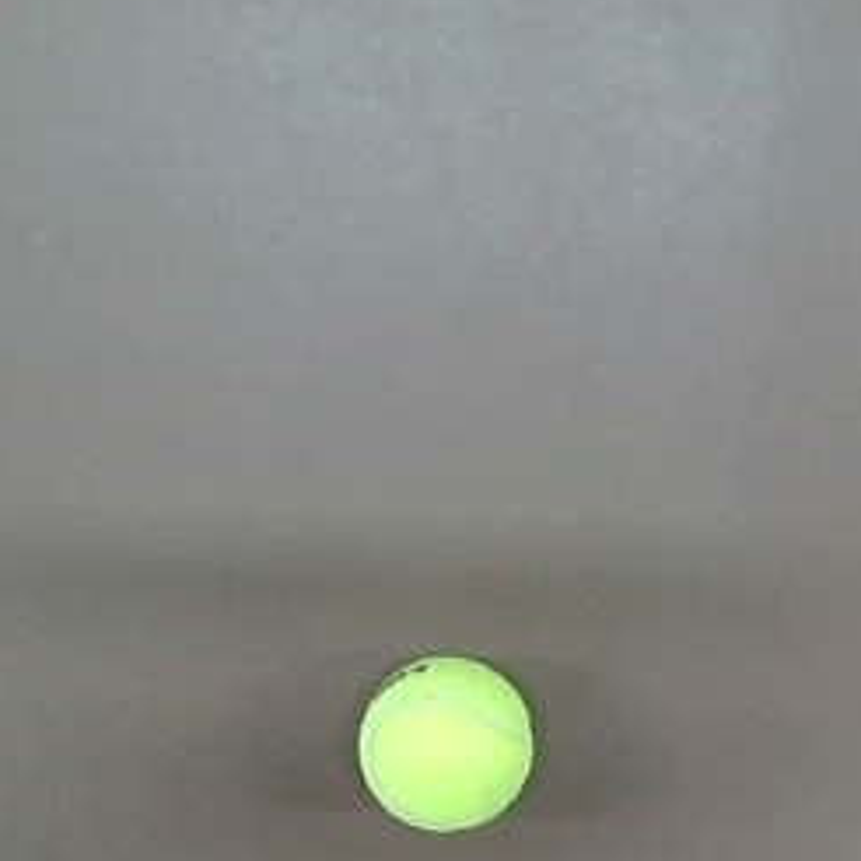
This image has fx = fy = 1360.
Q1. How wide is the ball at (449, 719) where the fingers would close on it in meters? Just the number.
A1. 0.065

